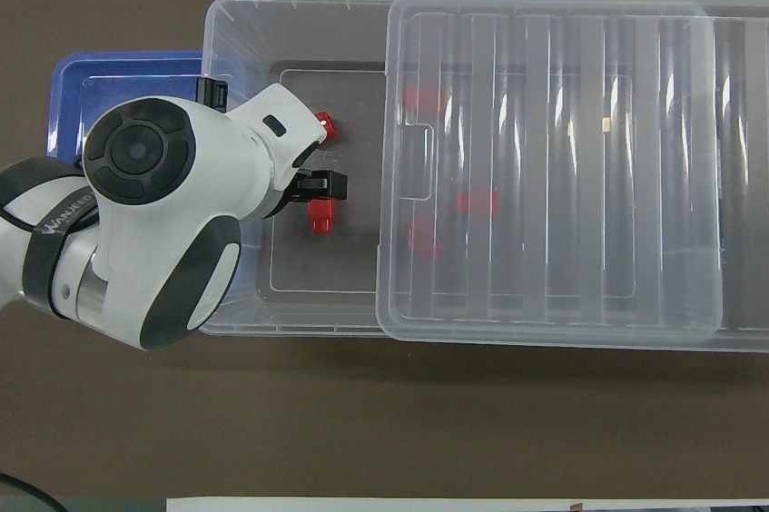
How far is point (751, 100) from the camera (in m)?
0.685
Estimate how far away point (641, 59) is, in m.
0.698
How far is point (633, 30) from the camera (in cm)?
69.6
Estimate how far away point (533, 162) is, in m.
0.687
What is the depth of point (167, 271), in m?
0.411
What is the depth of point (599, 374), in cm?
83.2
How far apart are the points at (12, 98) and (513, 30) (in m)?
0.709
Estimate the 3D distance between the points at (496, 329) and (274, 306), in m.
0.334
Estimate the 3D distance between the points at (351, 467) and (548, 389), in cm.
27.8
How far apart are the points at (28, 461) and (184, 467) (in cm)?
20.3
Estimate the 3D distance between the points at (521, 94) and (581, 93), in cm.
6.8
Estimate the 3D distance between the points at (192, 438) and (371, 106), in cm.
50.2
